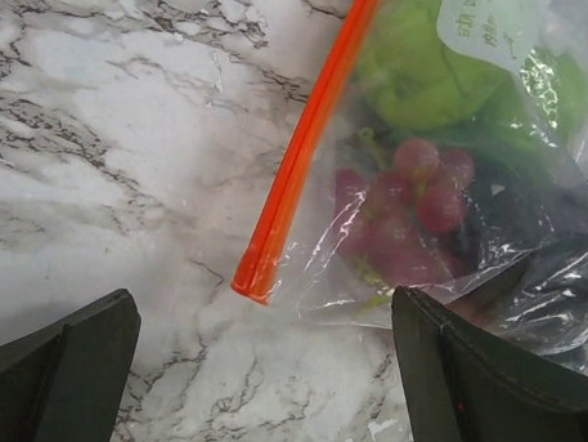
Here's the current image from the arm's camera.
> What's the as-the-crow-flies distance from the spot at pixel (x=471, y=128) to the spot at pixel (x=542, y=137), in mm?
Approximately 31 mm.
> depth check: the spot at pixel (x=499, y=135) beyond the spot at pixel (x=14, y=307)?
Yes.
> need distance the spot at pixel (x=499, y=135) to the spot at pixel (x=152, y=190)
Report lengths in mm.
Approximately 143 mm.
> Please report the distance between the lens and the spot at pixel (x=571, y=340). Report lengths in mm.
Approximately 210 mm.
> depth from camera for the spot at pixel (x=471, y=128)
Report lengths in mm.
Approximately 214 mm.
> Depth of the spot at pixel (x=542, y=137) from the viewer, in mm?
Approximately 215 mm.
